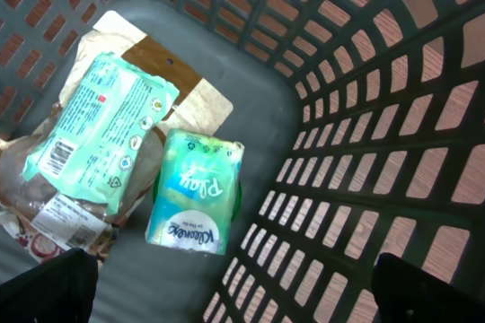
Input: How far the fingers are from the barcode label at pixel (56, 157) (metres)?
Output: 0.187 metres
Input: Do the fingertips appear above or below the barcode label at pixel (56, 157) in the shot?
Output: below
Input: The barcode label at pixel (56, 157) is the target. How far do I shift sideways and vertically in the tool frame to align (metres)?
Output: 0.133 metres left; 0.022 metres down
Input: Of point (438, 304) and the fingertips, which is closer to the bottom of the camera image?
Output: point (438, 304)
